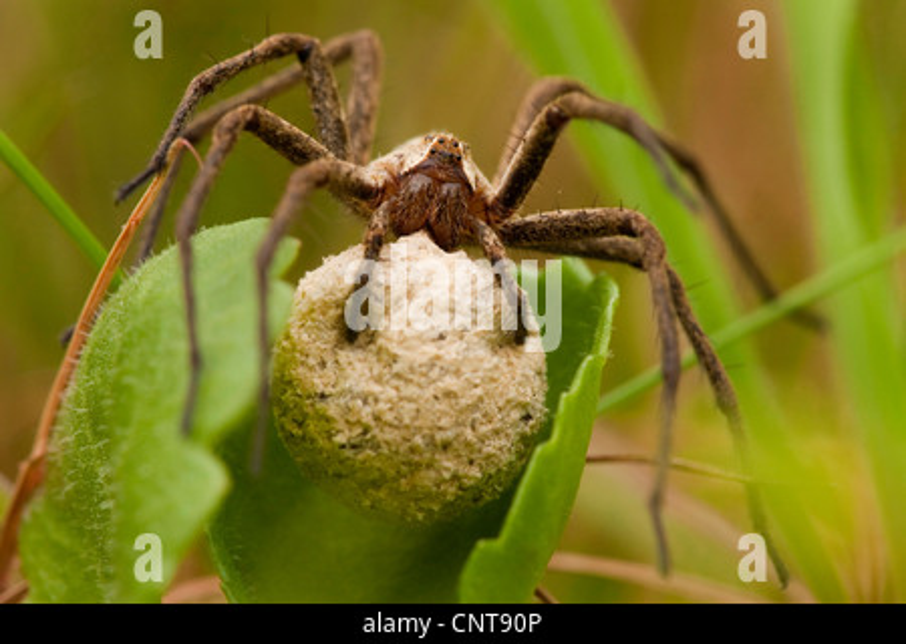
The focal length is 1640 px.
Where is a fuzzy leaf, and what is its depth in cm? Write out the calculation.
Position in the image: (141, 425)
Edges: (69, 598), (250, 220)
Span in the image = √((250 - 69)² + (598 - 220)²) = 419 px
Actual span ≈ 1.2 cm
Distance from the camera = focal length × actual span / span in the image = 1640 × 1.2 / 419 = 4.7 cm
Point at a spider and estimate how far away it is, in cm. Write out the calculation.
Position in the image: (443, 200)
Edges: (184, 97), (770, 290)
Span in the image = √((770 - 184)² + (290 - 97)²) = 617 px
Actual span ≈ 2.3 cm
Distance from the camera = focal length × actual span / span in the image = 1640 × 2.3 / 617 = 6.1 cm
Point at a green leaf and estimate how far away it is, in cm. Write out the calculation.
Position in the image: (399, 556)
Edges: (226, 592), (596, 395)
Span in the image = √((596 - 226)² + (592 - 395)²) = 419 px
Actual span ≈ 1.4 cm
Distance from the camera = focal length × actual span / span in the image = 1640 × 1.4 / 419 = 5.5 cm
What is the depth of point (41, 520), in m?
0.05
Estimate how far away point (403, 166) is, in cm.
6.1
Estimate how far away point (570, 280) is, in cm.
5.8
